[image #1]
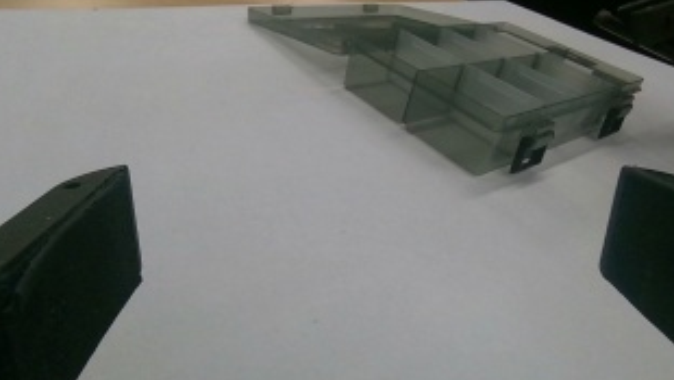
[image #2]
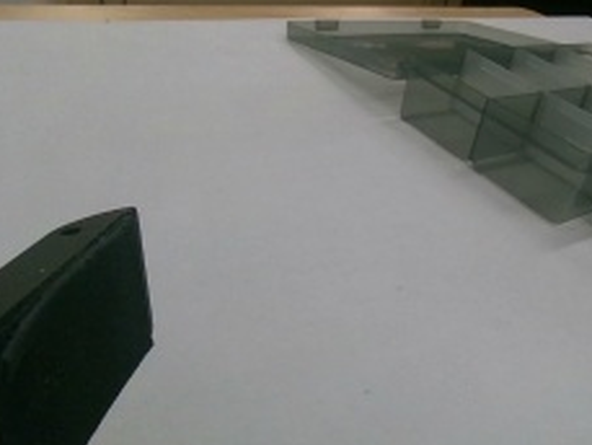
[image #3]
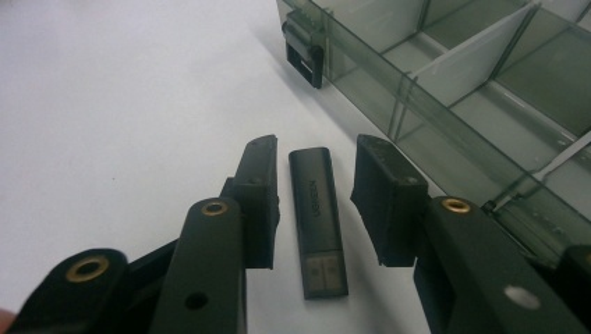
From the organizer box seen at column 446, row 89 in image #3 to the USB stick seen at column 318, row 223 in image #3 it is 3 in.
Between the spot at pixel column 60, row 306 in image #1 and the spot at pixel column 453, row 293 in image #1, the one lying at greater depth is the spot at pixel column 453, row 293 in image #1.
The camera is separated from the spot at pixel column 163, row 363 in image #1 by 6 in.
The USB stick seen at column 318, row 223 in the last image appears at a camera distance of 5 in.
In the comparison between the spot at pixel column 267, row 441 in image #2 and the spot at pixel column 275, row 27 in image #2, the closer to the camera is the spot at pixel column 267, row 441 in image #2.
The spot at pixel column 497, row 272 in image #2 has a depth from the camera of 9 in.
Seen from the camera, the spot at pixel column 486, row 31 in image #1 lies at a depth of 16 in.
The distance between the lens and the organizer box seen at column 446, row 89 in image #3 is 5 in.
